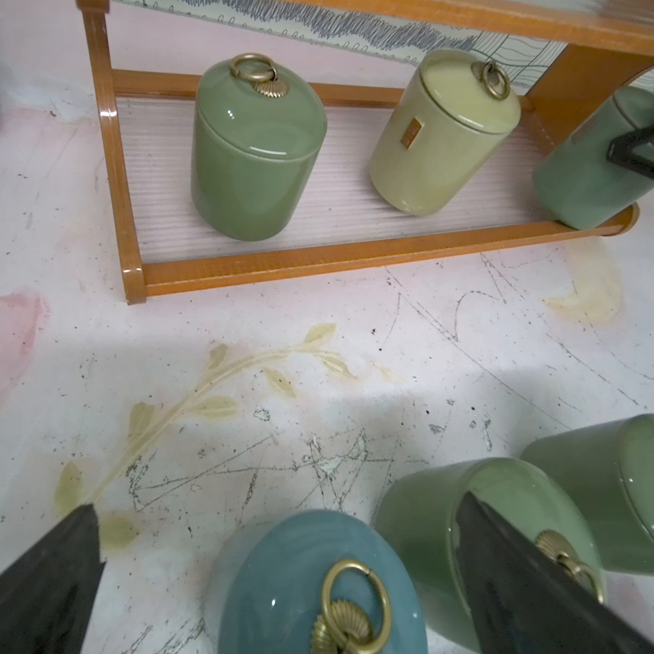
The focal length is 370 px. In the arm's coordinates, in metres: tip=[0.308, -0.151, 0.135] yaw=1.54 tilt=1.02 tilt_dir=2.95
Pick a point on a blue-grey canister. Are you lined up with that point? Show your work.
Blue-grey canister: at (309, 573)
Spot straight below the gripper: (223, 537)
Error right in the image ≈ 0.019 m
Error up in the image ≈ -0.011 m
Image right, in the arm's axes = (cos(yaw), sin(yaw)) = (cos(1.54), sin(1.54)) = (0.031, 1.000)
Image up, in the arm's axes = (-sin(yaw), cos(yaw)) = (-1.000, 0.031)
Move = error right × image right + error up × image up = 0.019 × (0.031, 1.000) + (-0.011) × (-1.000, 0.031) = (0.012, 0.019) m
New position = tip + move = (0.308, -0.151) + (0.012, 0.019) = (0.320, -0.132) m
Distance to move = √(0.012² + 0.019²) = 0.022 m
Lined up (within 0.02 m)? 0.022 ≥ 0.02, so no
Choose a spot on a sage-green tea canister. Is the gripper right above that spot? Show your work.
Sage-green tea canister: at (578, 170)
Spot straight below the gripper: (223, 537)
Error right in the image ≈ 0.279 m
Error up in the image ≈ 0.262 m
Image right, in the arm's axes = (cos(yaw), sin(yaw)) = (cos(1.54), sin(1.54)) = (0.031, 1.000)
Image up, in the arm's axes = (-sin(yaw), cos(yaw)) = (-1.000, 0.031)
Move = error right × image right + error up × image up = 0.279 × (0.031, 1.000) + 0.262 × (-1.000, 0.031) = (-0.253, 0.287) m
New position = tip + move = (0.308, -0.151) + (-0.253, 0.287) = (0.055, 0.136) m
Distance to move = √((-0.253)² + 0.287²) = 0.383 m
Lined up (within 0.02 m)? 0.383 ≥ 0.02, so no
